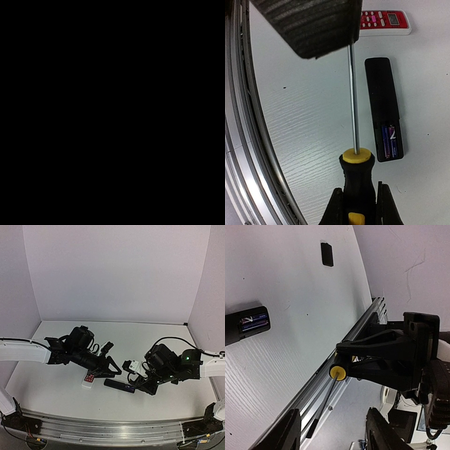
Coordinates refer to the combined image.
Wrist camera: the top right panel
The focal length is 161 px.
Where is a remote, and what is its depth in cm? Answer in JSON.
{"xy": [380, 89], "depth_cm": 22.3}
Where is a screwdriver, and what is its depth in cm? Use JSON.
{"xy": [357, 182], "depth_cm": 7.5}
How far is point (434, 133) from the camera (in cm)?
23.1
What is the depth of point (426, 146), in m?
0.227
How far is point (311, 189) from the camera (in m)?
0.207
